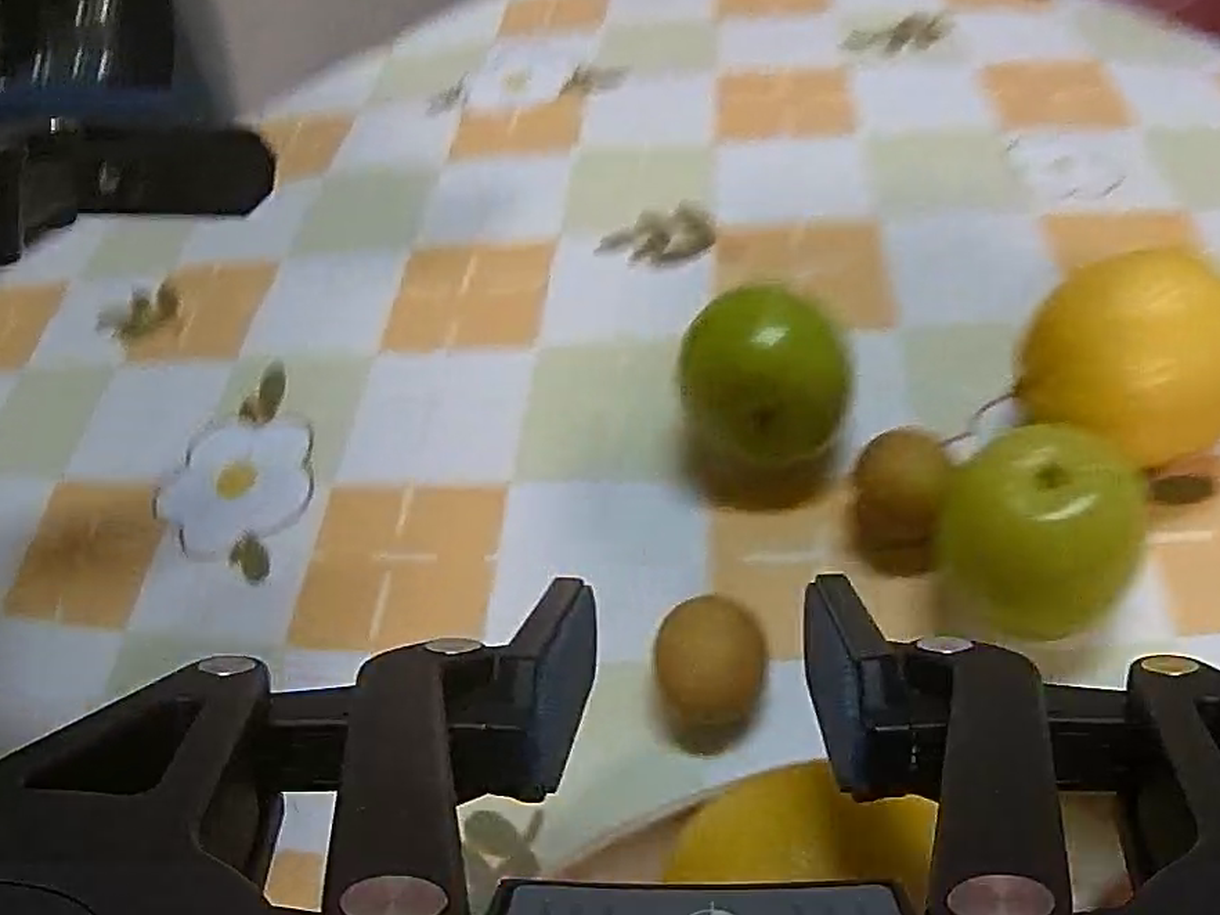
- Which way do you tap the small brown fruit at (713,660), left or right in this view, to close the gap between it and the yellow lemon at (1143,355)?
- right
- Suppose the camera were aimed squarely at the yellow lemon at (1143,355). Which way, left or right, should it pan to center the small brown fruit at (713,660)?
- left
